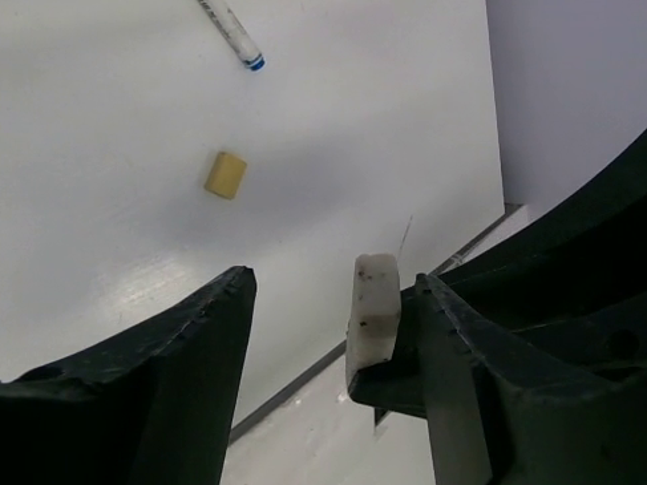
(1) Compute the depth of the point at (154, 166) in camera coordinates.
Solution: 37.9 cm
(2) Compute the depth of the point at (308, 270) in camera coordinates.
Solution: 49.9 cm
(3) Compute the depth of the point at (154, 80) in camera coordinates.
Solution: 36.9 cm
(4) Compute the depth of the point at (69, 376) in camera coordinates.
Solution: 7.3 cm
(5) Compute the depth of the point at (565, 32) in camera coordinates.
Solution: 63.8 cm
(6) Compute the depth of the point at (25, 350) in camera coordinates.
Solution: 34.0 cm
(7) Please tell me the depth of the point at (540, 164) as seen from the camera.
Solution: 74.2 cm
